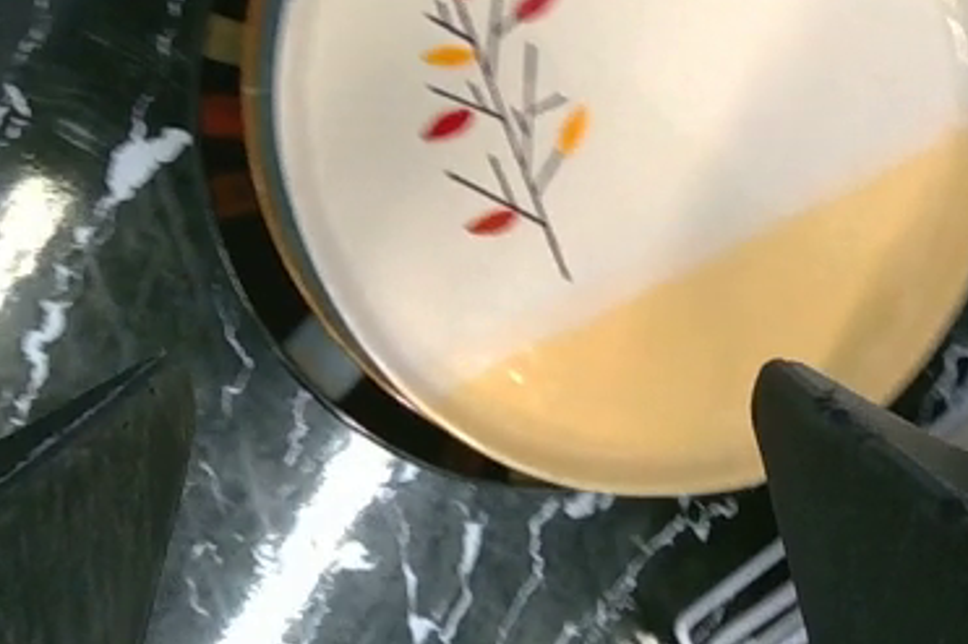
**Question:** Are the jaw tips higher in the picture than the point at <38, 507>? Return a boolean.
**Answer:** True

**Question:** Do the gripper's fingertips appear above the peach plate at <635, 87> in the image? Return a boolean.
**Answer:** False

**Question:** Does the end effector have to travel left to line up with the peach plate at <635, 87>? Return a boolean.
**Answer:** False

